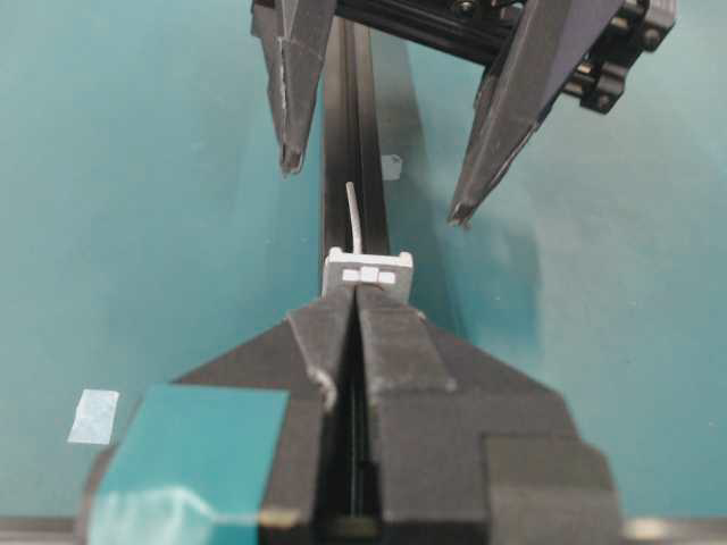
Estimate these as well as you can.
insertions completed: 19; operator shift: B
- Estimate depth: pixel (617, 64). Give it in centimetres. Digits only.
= 19.9
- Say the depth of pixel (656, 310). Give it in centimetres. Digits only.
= 25.8
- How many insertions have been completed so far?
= 19 insertions
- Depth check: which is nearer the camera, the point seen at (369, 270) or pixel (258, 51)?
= point seen at (369, 270)
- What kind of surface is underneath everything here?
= It's a smooth blue-green surface.
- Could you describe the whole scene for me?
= A dark gripper in the foreground is pinching a small whitish piece with a thin, pale wire-like strand sticking up from it. Behind it, a second pair of dark, pointed jaws hangs open from the top of the view. A black grooved rail runs away from the camera over a blue-green surface with a few pale patches on it.
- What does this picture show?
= It shows a close-up of a dark gripper holding a small whitish part above a black rail, with another open pair of jaws facing it.
